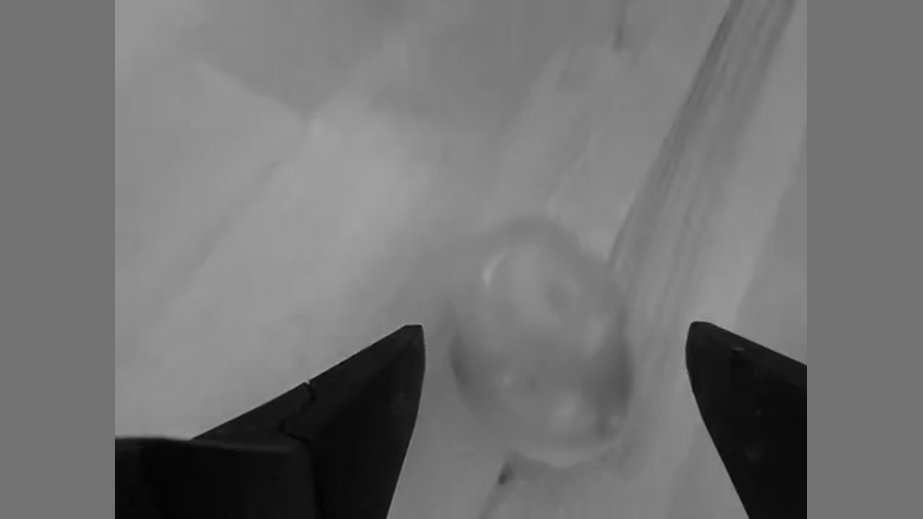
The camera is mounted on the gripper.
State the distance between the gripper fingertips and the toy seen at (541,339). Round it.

I estimate 1 cm.

